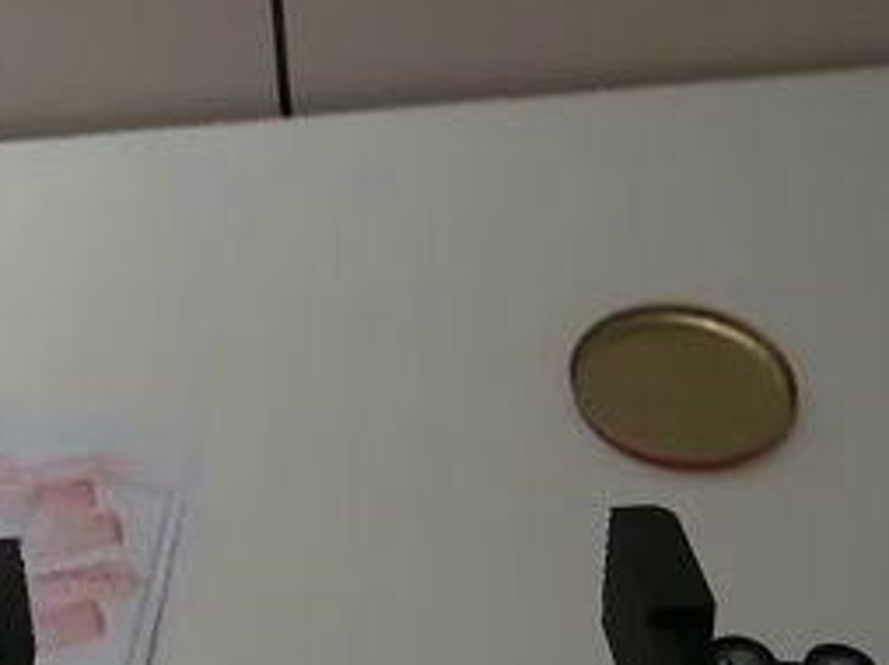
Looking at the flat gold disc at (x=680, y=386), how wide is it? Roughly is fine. 6 centimeters.
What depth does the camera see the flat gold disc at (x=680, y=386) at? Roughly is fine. 40 centimeters.
